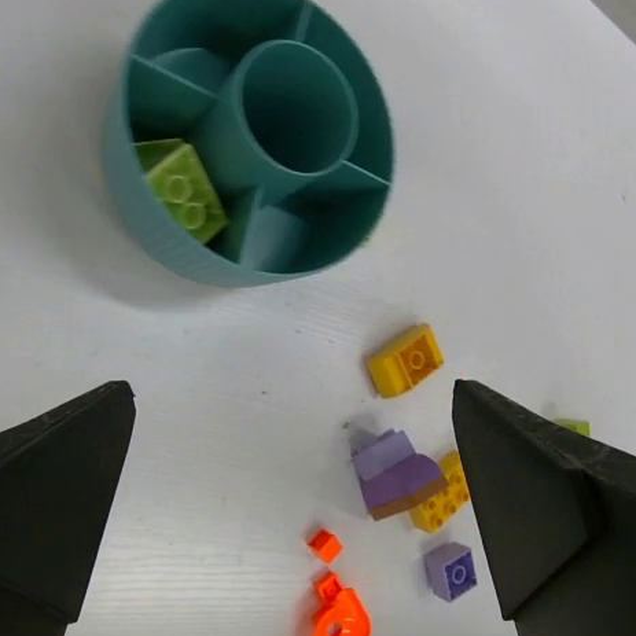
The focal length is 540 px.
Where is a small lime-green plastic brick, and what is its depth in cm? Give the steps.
Location: (176, 177)
Endpoints: (159, 142), (208, 240)
Apparent size = √((208 - 159)² + (240 - 142)²) = 110 px
Real size ≈ 5.3 cm
Depth = focal length · real size / apparent size = 540 · 5.3 / 110 = 26.0 cm
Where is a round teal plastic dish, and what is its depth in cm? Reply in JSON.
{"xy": [256, 78], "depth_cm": 26.4}
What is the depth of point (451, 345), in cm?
44.8
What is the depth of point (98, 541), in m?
0.128
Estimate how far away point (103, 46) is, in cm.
31.3
